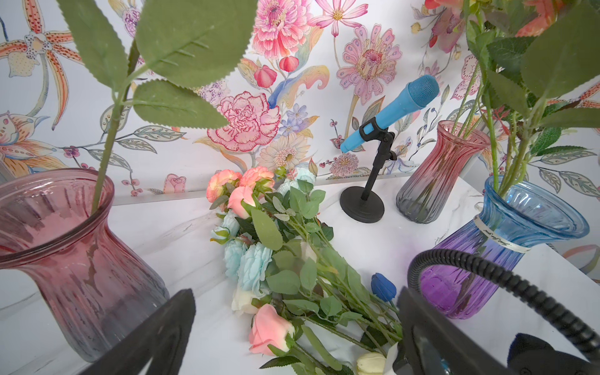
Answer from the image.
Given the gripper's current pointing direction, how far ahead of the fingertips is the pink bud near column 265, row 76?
Approx. 0.399 meters.

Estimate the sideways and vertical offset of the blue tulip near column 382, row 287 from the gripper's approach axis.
You'd move 0.142 meters to the right and 0.215 meters down.

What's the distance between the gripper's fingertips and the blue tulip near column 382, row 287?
Something like 0.312 meters.

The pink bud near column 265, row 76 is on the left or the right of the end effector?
Left, judging by the image.

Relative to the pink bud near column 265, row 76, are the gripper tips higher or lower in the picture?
In the picture, the gripper tips appear lower than the pink bud near column 265, row 76.

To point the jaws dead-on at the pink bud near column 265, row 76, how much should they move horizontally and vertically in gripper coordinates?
The sideways and vertical offset from the gripper's axis to the pink bud near column 265, row 76 is 0.062 meters to the left and 0.077 meters up.

